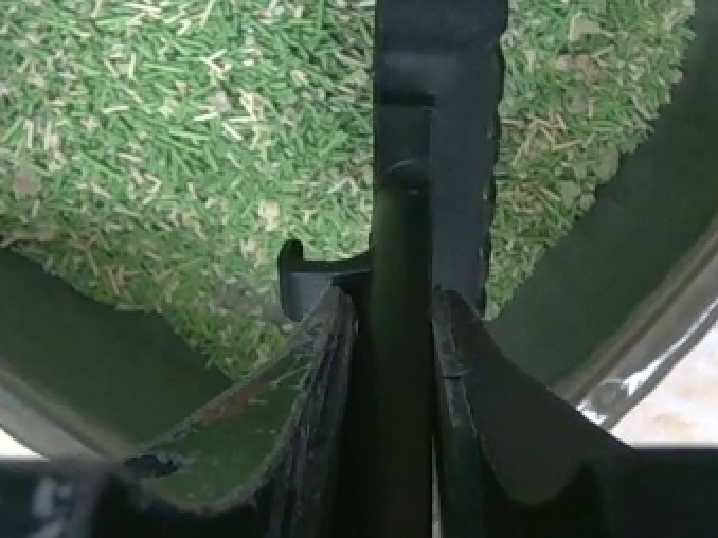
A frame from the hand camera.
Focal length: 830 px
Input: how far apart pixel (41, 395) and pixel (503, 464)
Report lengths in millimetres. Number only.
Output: 197
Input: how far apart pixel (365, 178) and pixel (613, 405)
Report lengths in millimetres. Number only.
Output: 112
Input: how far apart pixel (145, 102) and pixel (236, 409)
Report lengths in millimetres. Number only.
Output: 181
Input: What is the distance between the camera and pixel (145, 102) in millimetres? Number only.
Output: 254
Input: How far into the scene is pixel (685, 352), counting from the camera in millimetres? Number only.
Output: 214
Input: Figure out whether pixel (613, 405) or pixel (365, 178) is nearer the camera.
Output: pixel (613, 405)
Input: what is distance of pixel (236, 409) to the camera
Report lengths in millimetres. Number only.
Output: 94
